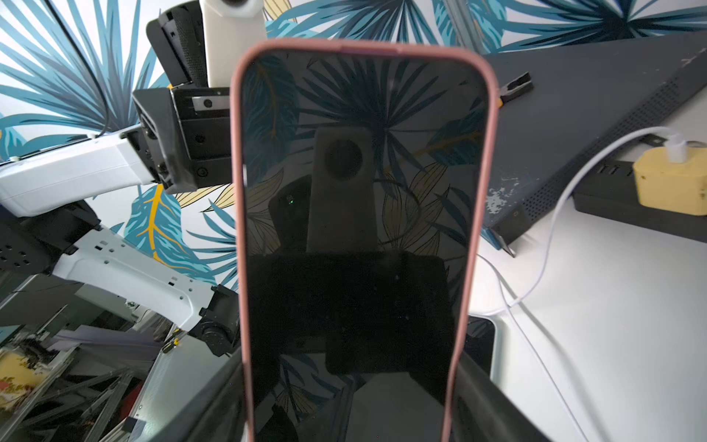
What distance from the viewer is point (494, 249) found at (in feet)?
1.06

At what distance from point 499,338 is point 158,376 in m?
0.94

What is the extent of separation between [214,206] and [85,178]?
42.2 centimetres

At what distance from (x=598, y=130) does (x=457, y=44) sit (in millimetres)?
487

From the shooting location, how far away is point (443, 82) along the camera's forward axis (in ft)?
0.23

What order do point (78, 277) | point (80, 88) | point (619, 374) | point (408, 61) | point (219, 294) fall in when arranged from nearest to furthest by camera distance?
point (408, 61), point (619, 374), point (78, 277), point (219, 294), point (80, 88)

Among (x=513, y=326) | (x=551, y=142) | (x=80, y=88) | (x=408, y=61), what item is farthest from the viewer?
(x=80, y=88)

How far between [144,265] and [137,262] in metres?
0.01

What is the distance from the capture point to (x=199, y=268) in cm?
76.3

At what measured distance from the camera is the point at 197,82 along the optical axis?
23.0 cm

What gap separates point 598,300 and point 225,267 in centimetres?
82.8

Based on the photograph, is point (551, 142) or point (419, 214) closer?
point (419, 214)

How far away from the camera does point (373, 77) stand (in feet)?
0.22

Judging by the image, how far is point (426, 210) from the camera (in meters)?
0.08

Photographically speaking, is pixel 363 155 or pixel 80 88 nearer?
pixel 363 155

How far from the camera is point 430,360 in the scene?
0.271 ft

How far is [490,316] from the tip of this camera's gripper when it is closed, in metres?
0.25

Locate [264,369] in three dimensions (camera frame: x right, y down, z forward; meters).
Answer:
(-0.027, 0.045, 0.079)

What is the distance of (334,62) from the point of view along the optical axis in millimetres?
66

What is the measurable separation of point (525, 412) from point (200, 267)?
32.16 inches

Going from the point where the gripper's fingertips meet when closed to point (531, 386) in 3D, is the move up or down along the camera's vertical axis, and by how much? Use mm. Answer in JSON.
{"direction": "down", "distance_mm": 89}

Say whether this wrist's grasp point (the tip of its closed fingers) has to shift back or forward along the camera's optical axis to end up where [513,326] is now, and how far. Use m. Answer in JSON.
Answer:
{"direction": "forward", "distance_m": 0.164}

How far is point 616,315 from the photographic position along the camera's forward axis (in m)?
0.21

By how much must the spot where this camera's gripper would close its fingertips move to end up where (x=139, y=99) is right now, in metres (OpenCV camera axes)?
(-0.124, -0.116, 0.050)

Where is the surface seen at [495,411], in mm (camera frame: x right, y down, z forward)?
(38, 47, 64)

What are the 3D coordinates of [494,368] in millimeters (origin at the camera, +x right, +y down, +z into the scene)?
(146, 139, 247)
